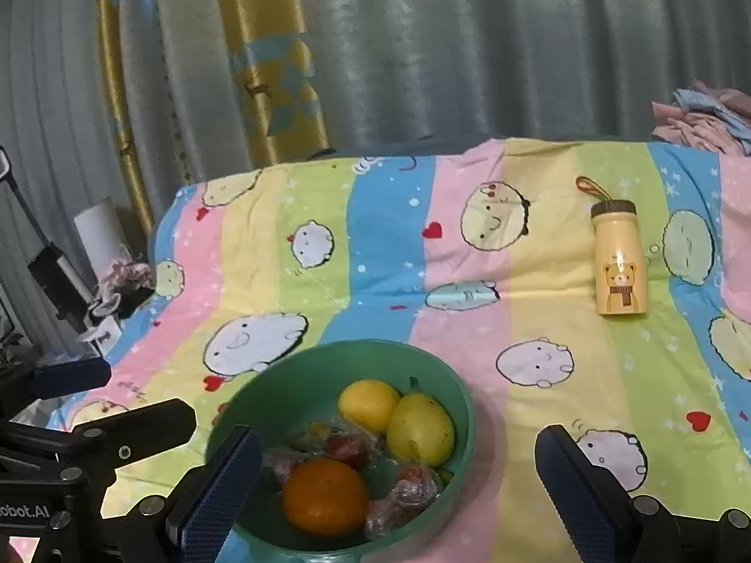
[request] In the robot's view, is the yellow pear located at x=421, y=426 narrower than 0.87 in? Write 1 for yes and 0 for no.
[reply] 0
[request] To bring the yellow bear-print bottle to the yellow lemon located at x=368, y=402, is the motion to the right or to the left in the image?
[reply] left
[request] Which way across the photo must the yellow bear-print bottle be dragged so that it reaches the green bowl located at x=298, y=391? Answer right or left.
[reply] left
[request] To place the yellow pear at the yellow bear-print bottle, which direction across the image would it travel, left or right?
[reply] right
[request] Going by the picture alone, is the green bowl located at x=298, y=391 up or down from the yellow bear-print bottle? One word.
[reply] down
